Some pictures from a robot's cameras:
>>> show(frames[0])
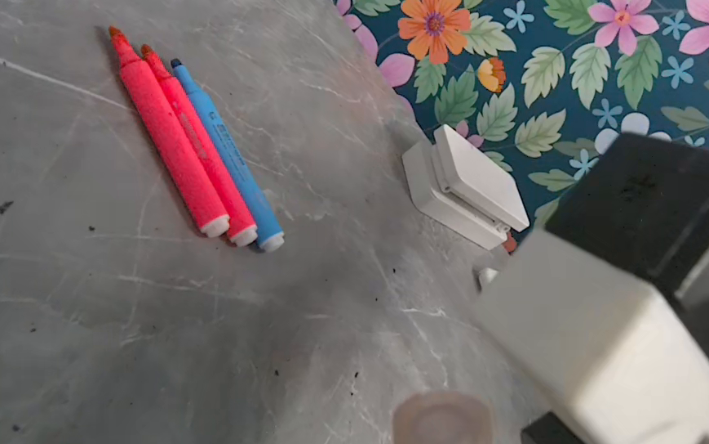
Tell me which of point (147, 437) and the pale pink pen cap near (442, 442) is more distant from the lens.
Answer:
Point (147, 437).
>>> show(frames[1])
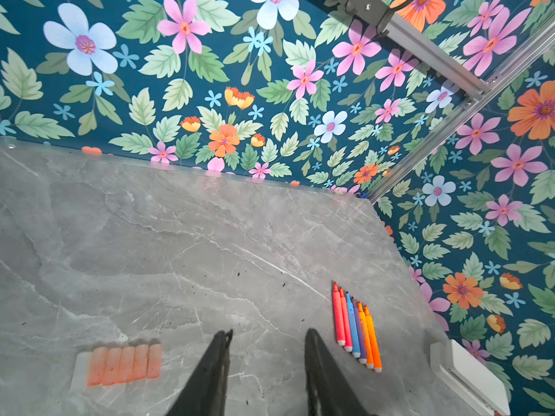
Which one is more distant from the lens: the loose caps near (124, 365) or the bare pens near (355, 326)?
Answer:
The bare pens.
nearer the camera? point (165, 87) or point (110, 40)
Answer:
Point (110, 40).
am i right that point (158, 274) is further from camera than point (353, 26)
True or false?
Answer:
False.
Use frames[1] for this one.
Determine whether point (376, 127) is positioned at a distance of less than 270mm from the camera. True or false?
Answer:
False.
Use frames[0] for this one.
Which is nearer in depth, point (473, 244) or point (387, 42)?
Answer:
Point (473, 244).
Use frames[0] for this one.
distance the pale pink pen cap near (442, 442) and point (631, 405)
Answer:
28mm.
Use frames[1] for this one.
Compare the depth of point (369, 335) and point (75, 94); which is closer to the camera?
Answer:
Point (75, 94).
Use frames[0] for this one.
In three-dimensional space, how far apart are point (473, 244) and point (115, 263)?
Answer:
380mm.
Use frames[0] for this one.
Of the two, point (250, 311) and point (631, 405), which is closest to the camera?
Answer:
Point (631, 405).
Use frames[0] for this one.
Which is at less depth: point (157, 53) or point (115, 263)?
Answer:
Point (115, 263).
